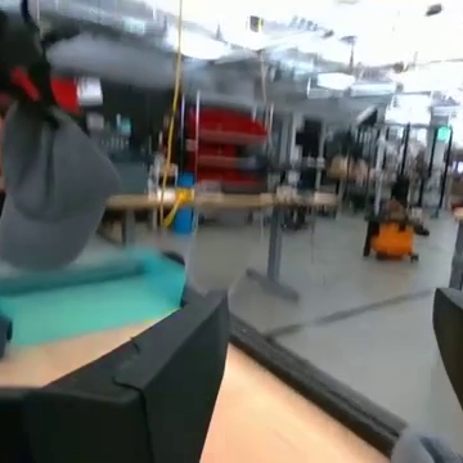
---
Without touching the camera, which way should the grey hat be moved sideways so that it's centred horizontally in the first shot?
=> right
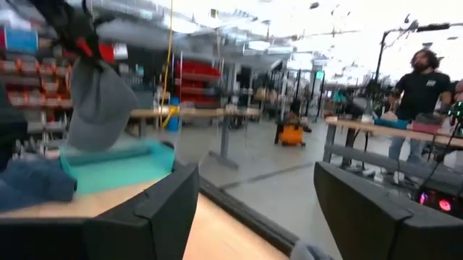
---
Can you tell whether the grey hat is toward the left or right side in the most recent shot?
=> left
